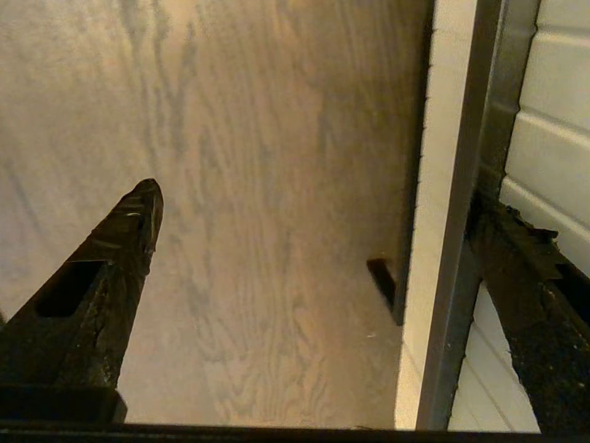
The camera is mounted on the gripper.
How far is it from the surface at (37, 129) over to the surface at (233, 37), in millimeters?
Around 196 millimeters.
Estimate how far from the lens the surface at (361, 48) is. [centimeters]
Around 36.4 centimeters.
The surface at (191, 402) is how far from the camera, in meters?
Around 0.566 meters.
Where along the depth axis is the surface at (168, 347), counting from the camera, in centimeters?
Around 50.4 centimeters.
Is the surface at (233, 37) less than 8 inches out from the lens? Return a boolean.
False
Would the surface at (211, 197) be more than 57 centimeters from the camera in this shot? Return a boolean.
False
